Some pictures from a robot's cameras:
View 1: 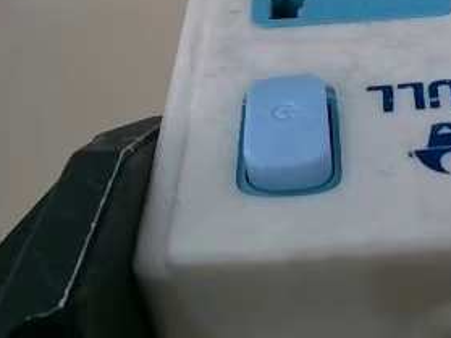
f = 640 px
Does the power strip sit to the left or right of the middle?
right

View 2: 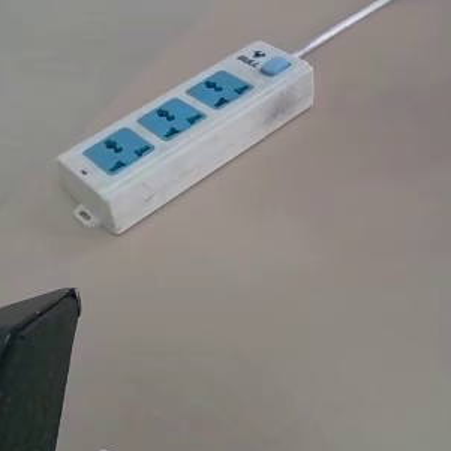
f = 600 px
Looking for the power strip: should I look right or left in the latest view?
left

